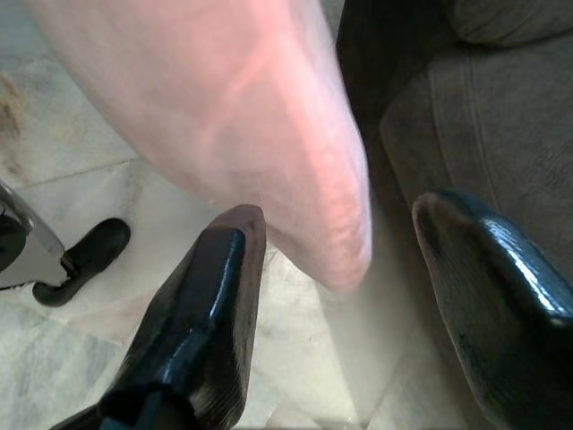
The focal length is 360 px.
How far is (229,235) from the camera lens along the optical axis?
0.241ft

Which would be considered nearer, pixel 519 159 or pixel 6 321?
pixel 519 159

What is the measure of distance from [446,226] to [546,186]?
1.108 ft

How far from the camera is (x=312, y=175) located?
0.173m

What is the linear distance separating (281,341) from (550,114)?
0.544 meters

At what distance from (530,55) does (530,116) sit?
0.209 ft

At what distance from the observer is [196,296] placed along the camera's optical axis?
2.41 inches

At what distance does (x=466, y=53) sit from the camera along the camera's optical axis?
367 mm

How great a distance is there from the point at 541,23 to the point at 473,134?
0.114 metres

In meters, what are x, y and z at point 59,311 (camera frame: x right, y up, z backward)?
(-0.401, -0.188, -0.630)

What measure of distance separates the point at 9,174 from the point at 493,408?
83.6 cm

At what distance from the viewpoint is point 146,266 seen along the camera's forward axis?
2.171 ft

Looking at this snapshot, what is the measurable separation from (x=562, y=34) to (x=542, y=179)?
153 mm

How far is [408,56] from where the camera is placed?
0.411 metres

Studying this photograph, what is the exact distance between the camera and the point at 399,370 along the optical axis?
27.71 inches

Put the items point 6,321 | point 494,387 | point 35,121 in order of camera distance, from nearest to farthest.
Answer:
1. point 494,387
2. point 6,321
3. point 35,121

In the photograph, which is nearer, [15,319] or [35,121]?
[15,319]

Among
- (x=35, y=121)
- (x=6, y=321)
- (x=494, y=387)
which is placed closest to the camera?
(x=494, y=387)

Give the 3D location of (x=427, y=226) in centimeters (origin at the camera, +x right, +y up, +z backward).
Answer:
(3.7, -0.5, -9.2)

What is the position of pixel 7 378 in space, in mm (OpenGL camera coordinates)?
(-466, -291, -597)

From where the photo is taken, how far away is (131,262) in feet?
2.172

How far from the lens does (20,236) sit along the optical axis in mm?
361

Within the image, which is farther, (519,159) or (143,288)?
(143,288)
